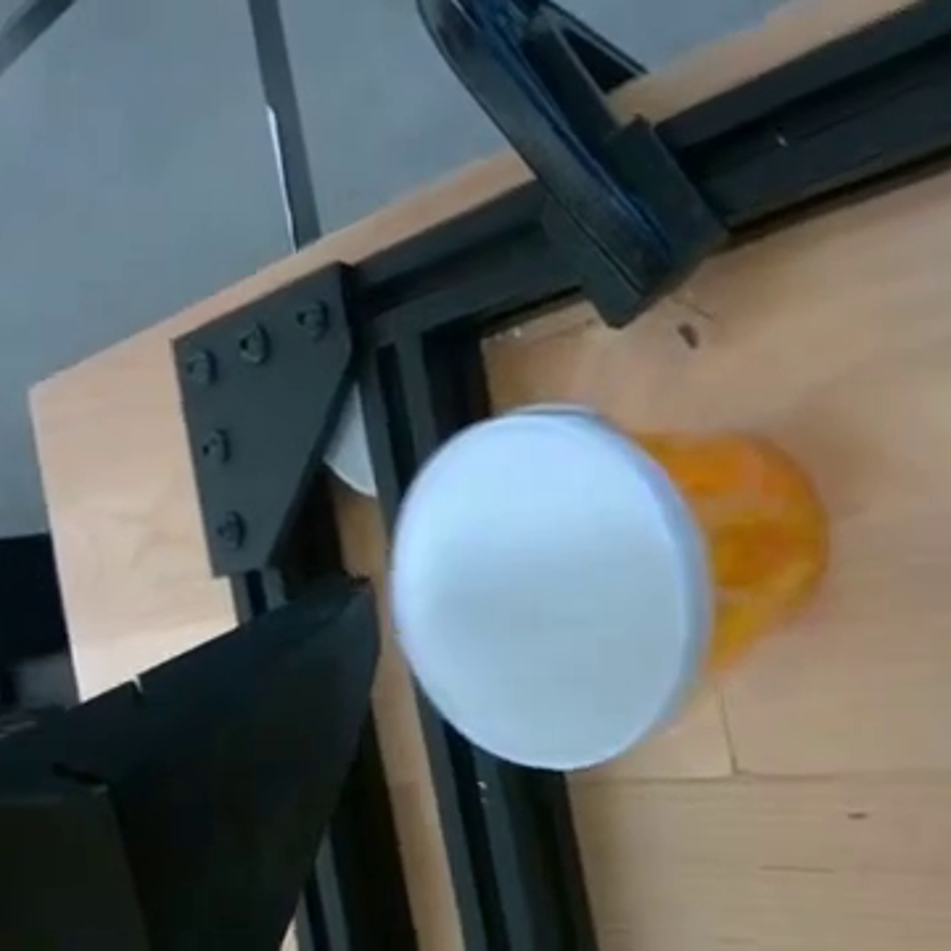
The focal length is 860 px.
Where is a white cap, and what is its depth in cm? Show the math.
Location: (550, 571)
Endpoints: (469, 428), (628, 745)
Span in the image = sqrt((628 - 469)^2 + (745 - 428)^2) = 355 px
Physical span: about 4.5 cm
Distance from the camera = focal length * physical span / span in the image = 860 * 4.5 / 355 = 10.9 cm
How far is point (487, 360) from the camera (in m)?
0.193
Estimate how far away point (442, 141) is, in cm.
127.8
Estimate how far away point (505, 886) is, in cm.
17.5
